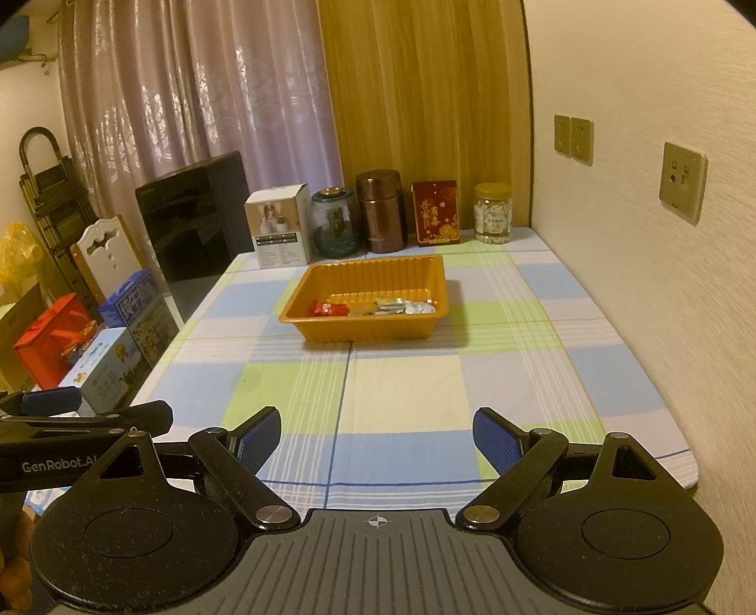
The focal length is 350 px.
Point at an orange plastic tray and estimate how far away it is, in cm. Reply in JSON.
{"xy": [353, 283], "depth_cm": 71.9}
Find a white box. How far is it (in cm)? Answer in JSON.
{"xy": [277, 212], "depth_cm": 78.6}
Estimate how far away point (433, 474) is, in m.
0.37
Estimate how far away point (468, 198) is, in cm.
88.2
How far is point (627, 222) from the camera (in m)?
0.45
